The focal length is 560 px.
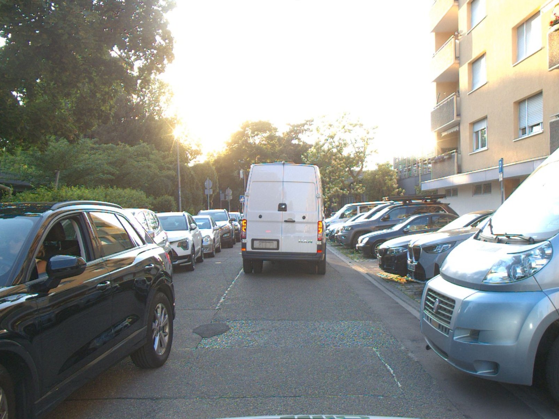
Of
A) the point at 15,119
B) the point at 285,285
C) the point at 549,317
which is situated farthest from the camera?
the point at 15,119

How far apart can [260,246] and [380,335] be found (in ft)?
20.5

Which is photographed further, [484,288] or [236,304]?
[236,304]

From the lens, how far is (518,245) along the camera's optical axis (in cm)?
474

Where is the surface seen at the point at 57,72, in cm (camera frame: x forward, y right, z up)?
(1594, -622, 366)

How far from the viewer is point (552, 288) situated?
4264 millimetres

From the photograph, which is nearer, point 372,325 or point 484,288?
point 484,288

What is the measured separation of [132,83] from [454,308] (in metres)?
12.8

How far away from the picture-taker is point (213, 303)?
9.50 m

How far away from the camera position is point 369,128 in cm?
6676

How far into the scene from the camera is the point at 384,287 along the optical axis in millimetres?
11813

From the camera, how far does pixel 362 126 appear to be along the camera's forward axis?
66.0 metres

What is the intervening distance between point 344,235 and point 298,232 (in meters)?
9.10

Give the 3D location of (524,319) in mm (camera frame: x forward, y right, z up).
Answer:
(4286, 1882, -803)

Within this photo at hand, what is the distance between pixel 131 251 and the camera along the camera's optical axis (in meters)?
5.11

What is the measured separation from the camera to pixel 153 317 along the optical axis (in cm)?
534

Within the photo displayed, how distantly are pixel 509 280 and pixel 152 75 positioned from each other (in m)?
13.9

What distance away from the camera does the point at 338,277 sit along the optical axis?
13.3 m

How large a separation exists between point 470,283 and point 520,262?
0.49 m

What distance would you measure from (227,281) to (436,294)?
740 cm

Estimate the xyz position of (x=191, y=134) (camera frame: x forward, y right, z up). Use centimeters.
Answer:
(7038, -1088, 892)

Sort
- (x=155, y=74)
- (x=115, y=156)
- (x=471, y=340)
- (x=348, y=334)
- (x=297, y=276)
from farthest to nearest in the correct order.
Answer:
(x=115, y=156), (x=155, y=74), (x=297, y=276), (x=348, y=334), (x=471, y=340)

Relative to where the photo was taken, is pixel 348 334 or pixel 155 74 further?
pixel 155 74
